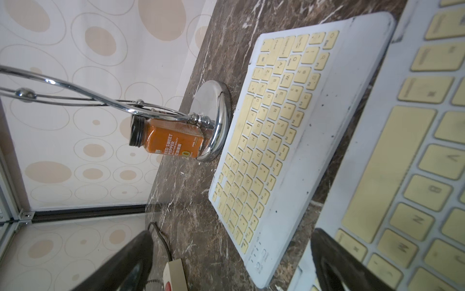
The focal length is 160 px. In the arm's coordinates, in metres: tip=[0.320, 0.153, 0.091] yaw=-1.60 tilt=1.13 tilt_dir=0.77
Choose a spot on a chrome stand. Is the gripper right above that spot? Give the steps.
Chrome stand: at (213, 95)
Spot straight below the gripper: (309, 221)
Gap right in the picture ≈ -0.139 m
Gap up in the picture ≈ 0.164 m
Picture right, in the arm's axes = (cos(yaw), sin(yaw)) = (cos(-1.60), sin(-1.60)) = (-0.029, -1.000)
Picture up, in the arm's axes = (-sin(yaw), cos(yaw)) = (1.000, -0.029)
Move = gap right × picture right + gap up × picture up = -0.139 × (-0.029, -1.000) + 0.164 × (1.000, -0.029) = (0.168, 0.134) m
Target = tip + move = (0.320, 0.153) + (0.168, 0.134) = (0.488, 0.287) m
Distance to move = √(0.168² + 0.134²) = 0.215 m
Lined up (within 0.02 m)? 0.215 ≥ 0.02, so no
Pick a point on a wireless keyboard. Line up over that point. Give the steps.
Wireless keyboard: at (312, 66)
Spot straight below the gripper: (309, 221)
Gap right in the picture ≈ 0.017 m
Gap up in the picture ≈ 0.129 m
Picture right, in the arm's axes = (cos(yaw), sin(yaw)) = (cos(-1.60), sin(-1.60)) = (-0.029, -1.000)
Picture up, in the arm's axes = (-sin(yaw), cos(yaw)) = (1.000, -0.029)
Move = gap right × picture right + gap up × picture up = 0.017 × (-0.029, -1.000) + 0.129 × (1.000, -0.029) = (0.129, -0.021) m
Target = tip + move = (0.320, 0.153) + (0.129, -0.021) = (0.449, 0.132) m
Distance to move = √(0.129² + (-0.021)²) = 0.131 m
Lined up already (within 0.02 m)? 0.131 ≥ 0.02, so no
